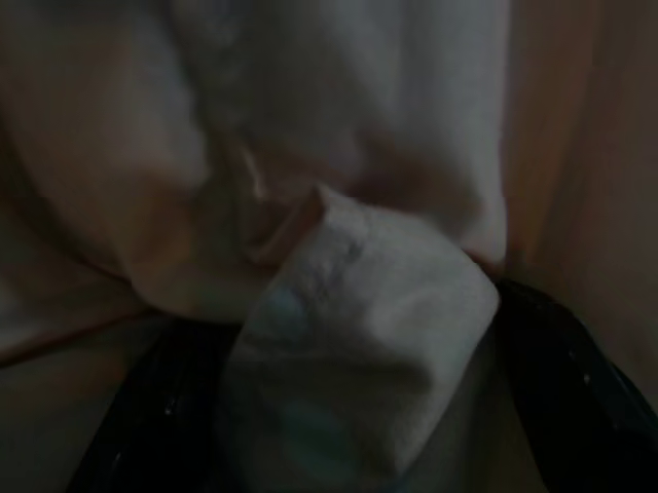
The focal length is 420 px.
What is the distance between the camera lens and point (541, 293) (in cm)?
8.3

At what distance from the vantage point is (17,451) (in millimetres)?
74

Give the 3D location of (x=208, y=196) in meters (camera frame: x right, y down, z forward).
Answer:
(-0.021, -0.009, 0.072)

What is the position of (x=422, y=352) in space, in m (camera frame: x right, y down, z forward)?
(0.015, 0.018, 0.070)

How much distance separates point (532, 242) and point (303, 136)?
5.7 cm

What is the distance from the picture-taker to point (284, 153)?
0.224ft

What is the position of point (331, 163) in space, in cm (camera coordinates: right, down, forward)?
(0.0, -1.4, 6.9)

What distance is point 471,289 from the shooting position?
0.259 feet

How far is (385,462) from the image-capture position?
72mm

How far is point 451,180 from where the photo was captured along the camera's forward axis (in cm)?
7.3

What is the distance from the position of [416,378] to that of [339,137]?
0.04 m

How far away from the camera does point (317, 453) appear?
0.243ft

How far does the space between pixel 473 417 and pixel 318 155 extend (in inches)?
2.36

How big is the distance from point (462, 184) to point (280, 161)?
32mm

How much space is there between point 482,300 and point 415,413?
0.03 m

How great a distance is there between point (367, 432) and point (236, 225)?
0.04m

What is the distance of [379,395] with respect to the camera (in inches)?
2.80

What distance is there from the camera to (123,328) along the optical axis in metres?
0.08
